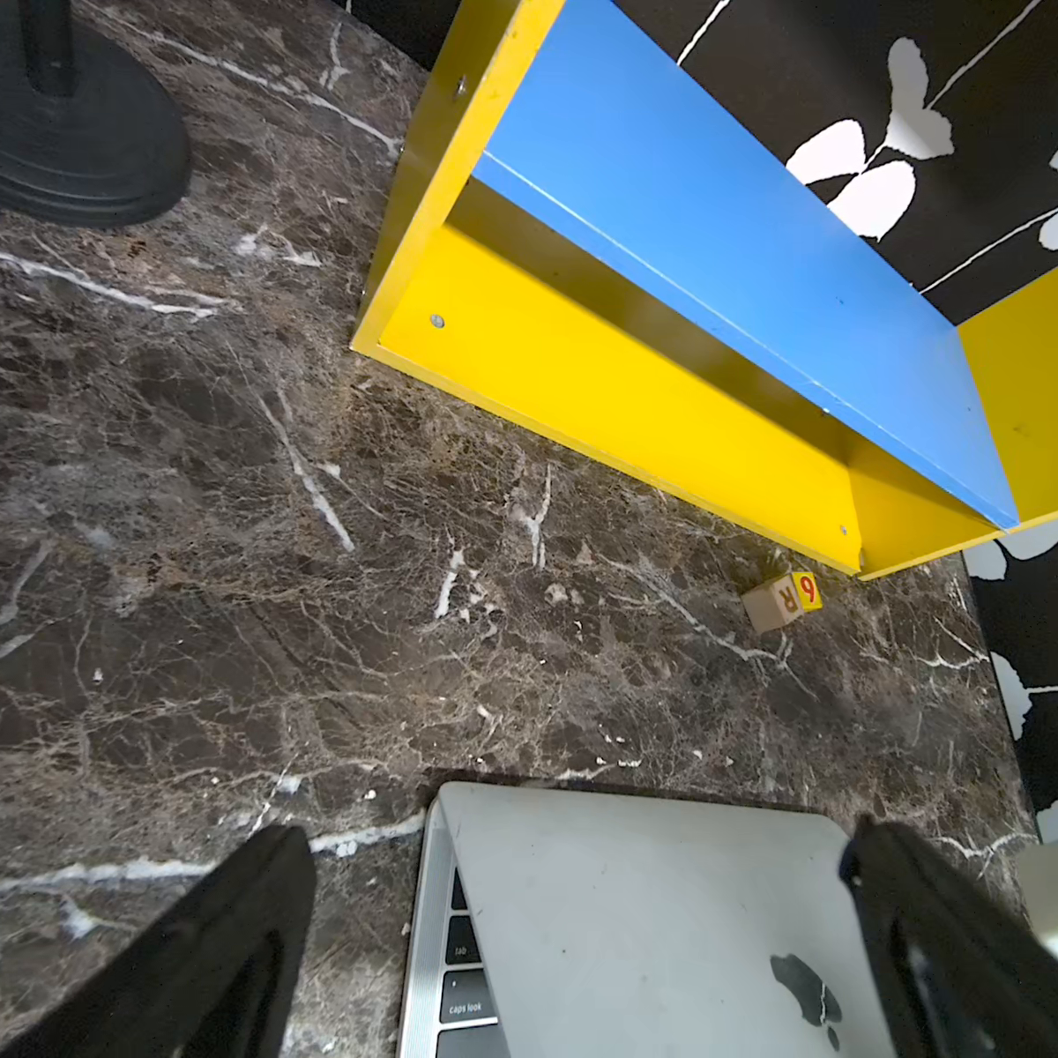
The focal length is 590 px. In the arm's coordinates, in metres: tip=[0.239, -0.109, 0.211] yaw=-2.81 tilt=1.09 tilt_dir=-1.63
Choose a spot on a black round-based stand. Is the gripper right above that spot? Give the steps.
Black round-based stand: at (17, 97)
Going straight down, the gripper lands at: (285, 853)
Gap right in the picture ≈ -0.177 m
Gap up in the picture ≈ 0.273 m
Picture right, in the arm's axes = (cos(yaw), sin(yaw)) = (cos(-2.81), sin(-2.81)) = (-0.946, -0.326)
Picture up, in the arm's axes = (-sin(yaw), cos(yaw)) = (0.326, -0.946)
Move = gap right · picture right + gap up · picture up = -0.177 · (-0.946, -0.326) + 0.273 · (0.326, -0.946) = (0.256, -0.201) m
New position = tip + move = (0.239, -0.109) + (0.256, -0.201) = (0.495, -0.310) m
Length of the move = √(0.256² + (-0.201)²) = 0.325 m
Lined up (within 0.02 m)? 0.325 ≥ 0.02, so no
